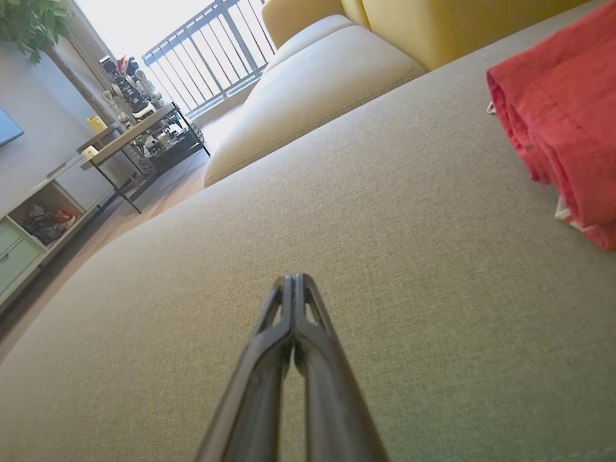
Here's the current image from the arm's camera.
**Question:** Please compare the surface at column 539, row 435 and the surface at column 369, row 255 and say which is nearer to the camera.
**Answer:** surface at column 539, row 435

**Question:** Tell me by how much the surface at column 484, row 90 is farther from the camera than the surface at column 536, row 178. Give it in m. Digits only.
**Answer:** 0.125

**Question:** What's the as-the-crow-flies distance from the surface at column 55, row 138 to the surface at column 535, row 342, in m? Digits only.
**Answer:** 3.580

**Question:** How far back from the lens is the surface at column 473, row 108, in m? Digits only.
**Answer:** 0.294

